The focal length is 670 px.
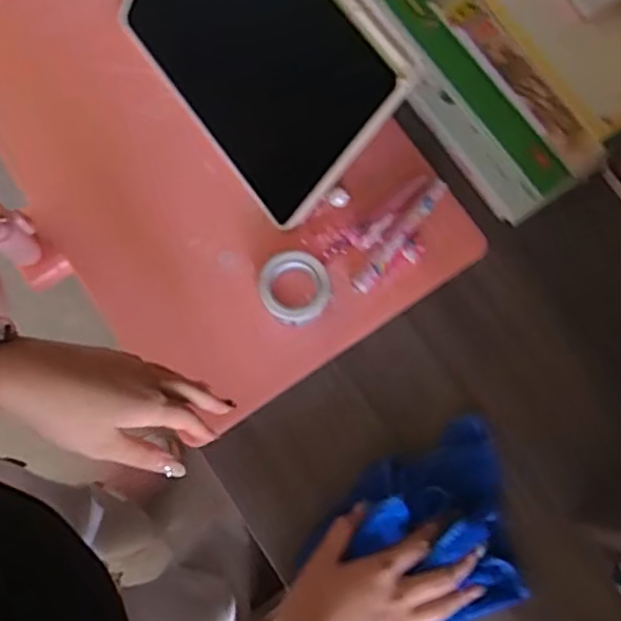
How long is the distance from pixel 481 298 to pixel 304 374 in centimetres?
17.2

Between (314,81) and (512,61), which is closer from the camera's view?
(512,61)

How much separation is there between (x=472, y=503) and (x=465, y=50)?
1.278 feet

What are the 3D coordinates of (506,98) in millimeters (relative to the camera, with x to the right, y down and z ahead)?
(169, -182, 576)

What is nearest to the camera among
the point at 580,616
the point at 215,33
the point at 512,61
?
the point at 580,616

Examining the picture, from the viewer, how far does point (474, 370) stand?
0.591m

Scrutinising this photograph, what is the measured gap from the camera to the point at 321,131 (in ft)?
2.241

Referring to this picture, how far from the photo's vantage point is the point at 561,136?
1.854 feet

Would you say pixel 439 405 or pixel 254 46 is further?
pixel 254 46

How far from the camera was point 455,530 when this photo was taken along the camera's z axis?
496 mm

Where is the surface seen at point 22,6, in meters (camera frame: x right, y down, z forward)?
(-0.275, -0.290, 0.637)

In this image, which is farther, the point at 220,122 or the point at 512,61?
the point at 220,122

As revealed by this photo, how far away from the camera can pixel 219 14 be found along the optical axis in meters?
0.631

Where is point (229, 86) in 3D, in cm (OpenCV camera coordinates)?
(-8.3, -22.7, 67.9)

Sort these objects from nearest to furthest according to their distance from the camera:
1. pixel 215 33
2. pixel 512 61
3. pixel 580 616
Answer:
pixel 580 616, pixel 512 61, pixel 215 33

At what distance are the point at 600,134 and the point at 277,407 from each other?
0.355 m

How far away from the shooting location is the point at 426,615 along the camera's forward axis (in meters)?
0.488

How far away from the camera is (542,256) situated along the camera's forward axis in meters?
0.590

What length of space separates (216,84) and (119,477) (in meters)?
0.770

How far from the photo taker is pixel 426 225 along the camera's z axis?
1.934 feet

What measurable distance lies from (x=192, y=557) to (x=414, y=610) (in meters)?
0.519

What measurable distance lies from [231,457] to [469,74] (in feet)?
1.303

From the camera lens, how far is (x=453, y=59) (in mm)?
599
